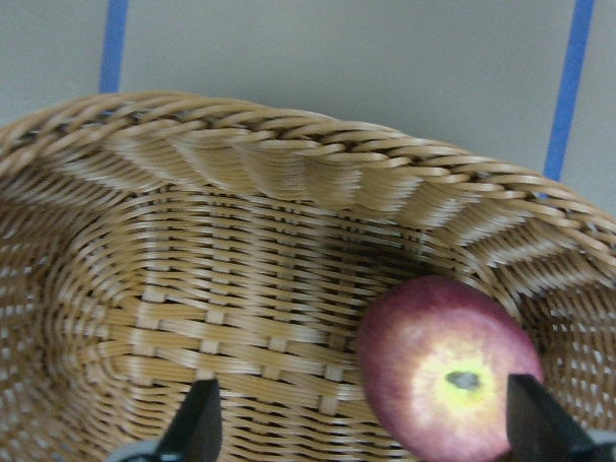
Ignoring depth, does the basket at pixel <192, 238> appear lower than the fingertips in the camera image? no
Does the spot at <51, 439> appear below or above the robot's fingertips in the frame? below
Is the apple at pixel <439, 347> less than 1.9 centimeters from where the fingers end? no
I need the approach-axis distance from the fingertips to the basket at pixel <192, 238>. 3 inches
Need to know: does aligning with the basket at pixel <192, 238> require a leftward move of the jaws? yes
